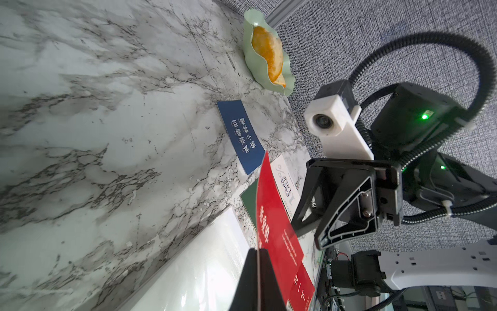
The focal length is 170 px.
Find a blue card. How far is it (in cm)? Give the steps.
Pixel: (241, 134)
Endpoints: (228, 101), (257, 167)
Size in the image = √((257 − 228)² + (167 − 101)²) = 72 px
Physical size ≈ 14.0 cm
Depth = focal length × physical size / size in the image = 170 × 14.0 / 72 = 33.1 cm
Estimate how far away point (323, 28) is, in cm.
58.4
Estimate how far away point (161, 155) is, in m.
0.214
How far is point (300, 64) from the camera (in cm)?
64.8
